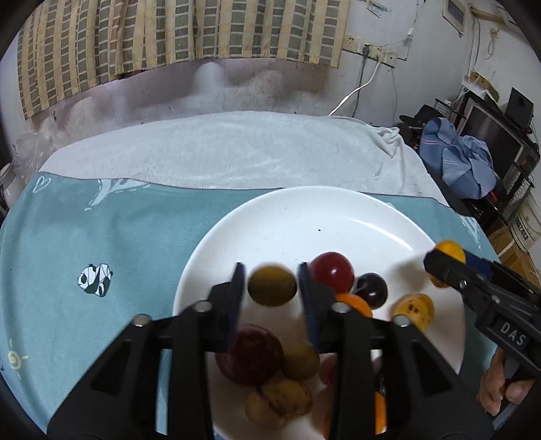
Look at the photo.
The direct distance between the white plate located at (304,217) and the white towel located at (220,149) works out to 18.4 centimetres.
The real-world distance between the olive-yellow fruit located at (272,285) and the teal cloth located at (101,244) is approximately 18.9 centimetres.
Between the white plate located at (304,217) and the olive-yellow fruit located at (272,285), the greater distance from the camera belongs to the white plate.
